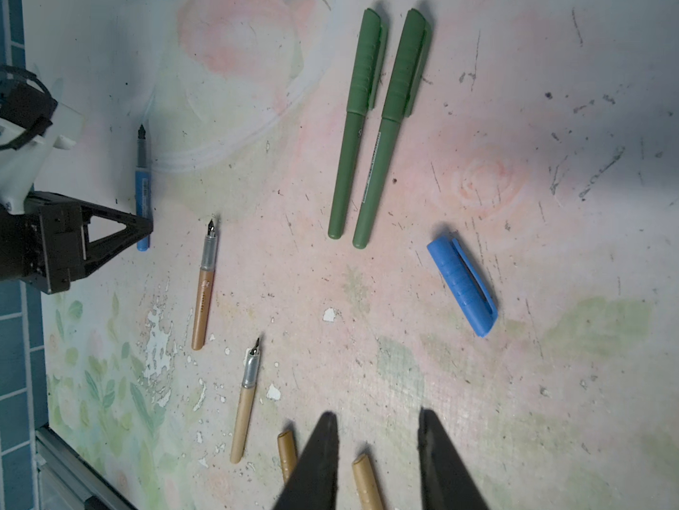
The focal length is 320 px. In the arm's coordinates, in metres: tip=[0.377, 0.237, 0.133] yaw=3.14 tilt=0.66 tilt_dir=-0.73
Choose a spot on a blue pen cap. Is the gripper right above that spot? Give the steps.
Blue pen cap: at (462, 279)
Going straight down, the gripper lands at: (466, 324)
Offset right in the picture ≈ 0.000 m
Offset up in the picture ≈ 0.027 m
Picture right, in the arm's axes = (cos(yaw), sin(yaw)) = (cos(3.14), sin(3.14)) = (-1.000, 0.002)
Picture up, in the arm's axes = (-sin(yaw), cos(yaw)) = (-0.002, -1.000)
Move = offset right × picture right + offset up × picture up = 0.000 × (-1.000, 0.002) + 0.027 × (-0.002, -1.000) = (0.000, -0.027) m
New position = tip + move = (0.377, 0.237) + (0.000, -0.027) = (0.377, 0.210) m
Distance to move = √(0.000² + (-0.027)²) = 0.027 m
Lined up (within 0.02 m)? 0.027 ≥ 0.02, so no
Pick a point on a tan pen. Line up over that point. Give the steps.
Tan pen: at (252, 358)
Going straight down, the gripper lands at: (466, 324)
Offset right in the picture ≈ -0.178 m
Offset up in the picture ≈ -0.049 m
Picture right, in the arm's axes = (cos(yaw), sin(yaw)) = (cos(3.14), sin(3.14)) = (-1.000, 0.002)
Picture up, in the arm's axes = (-sin(yaw), cos(yaw)) = (-0.002, -1.000)
Move = offset right × picture right + offset up × picture up = -0.178 × (-1.000, 0.002) + (-0.049) × (-0.002, -1.000) = (0.178, 0.049) m
New position = tip + move = (0.377, 0.237) + (0.178, 0.049) = (0.555, 0.286) m
Distance to move = √(0.178² + 0.049²) = 0.185 m
Lined up already (within 0.02 m)? 0.185 ≥ 0.02, so no
